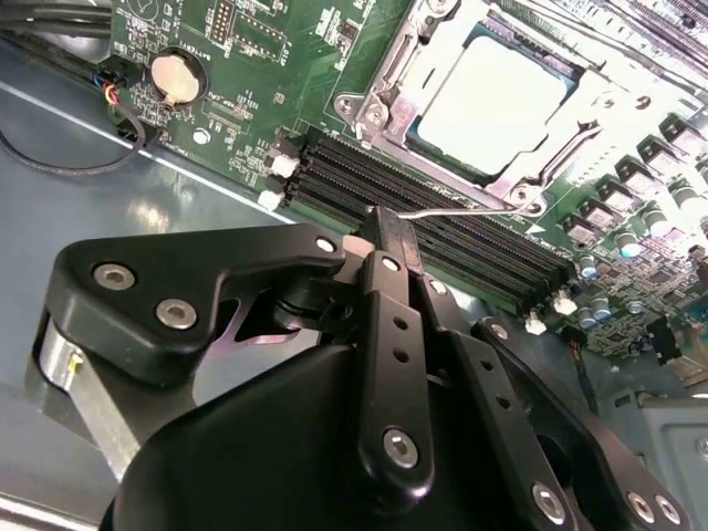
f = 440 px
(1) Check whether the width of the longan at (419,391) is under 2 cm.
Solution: I don't see the longan anywhere in the frame.
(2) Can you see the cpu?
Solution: Yes
